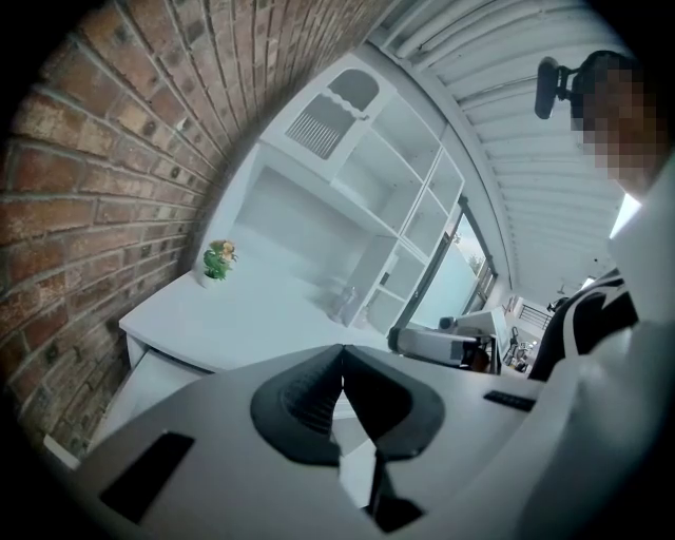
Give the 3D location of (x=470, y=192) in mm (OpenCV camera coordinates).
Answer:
(1719, -1018, 1615)

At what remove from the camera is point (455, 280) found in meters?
2.122

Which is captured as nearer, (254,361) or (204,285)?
(254,361)

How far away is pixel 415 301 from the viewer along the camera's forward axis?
1842 mm

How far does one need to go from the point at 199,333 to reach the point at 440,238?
1109 mm

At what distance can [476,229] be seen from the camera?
2092 millimetres

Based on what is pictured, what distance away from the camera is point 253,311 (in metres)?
0.461

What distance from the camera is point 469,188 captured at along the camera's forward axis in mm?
1571

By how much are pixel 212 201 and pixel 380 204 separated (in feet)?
2.974

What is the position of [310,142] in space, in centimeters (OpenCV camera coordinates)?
(-10.3, -45.3, 47.4)

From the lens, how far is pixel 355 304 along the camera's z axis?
2.532 ft

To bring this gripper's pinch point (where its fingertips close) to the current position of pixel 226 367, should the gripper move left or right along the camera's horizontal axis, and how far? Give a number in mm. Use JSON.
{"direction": "left", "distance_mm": 224}

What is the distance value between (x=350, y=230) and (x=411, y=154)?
2.205 ft

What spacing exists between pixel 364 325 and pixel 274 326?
19.74 inches

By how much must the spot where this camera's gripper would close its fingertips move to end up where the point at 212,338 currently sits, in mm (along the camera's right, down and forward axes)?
(-285, 95, 168)

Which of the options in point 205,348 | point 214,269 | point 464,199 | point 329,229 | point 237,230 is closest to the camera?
point 205,348

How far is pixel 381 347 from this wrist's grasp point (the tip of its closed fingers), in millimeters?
726

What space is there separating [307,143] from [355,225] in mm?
566

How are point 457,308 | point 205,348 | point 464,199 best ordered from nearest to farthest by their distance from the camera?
1. point 205,348
2. point 464,199
3. point 457,308

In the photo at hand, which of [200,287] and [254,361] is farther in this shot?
[200,287]

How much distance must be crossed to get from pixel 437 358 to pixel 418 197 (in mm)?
794

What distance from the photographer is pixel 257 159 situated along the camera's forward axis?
0.496 meters

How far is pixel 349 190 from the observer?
0.831 meters

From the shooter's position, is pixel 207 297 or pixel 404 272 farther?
pixel 404 272

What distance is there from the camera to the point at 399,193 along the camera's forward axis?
2.734 ft

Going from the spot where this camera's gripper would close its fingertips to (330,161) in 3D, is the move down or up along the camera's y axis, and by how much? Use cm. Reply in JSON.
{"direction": "up", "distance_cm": 44.5}

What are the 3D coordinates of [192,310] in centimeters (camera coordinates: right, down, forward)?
(-36.1, 10.0, 30.3)
